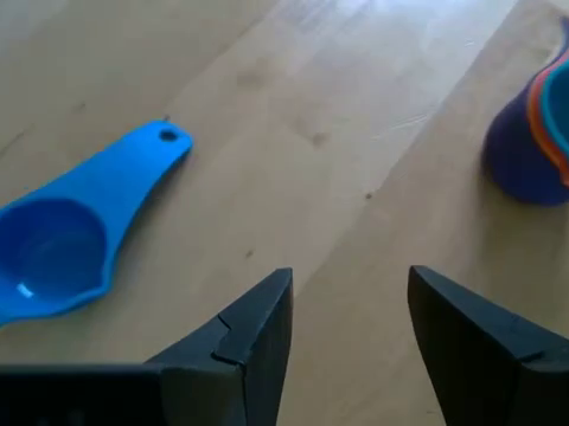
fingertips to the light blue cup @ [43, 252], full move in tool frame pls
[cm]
15.9 to the left, 3.3 down, 9.0 forward

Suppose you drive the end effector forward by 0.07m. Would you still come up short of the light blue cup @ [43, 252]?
yes

